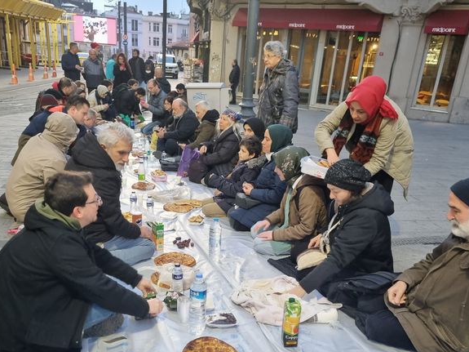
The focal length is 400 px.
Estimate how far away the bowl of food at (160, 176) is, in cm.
733.6
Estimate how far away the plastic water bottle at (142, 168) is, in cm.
729.3
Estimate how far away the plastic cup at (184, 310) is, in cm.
339.6
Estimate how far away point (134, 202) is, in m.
5.934
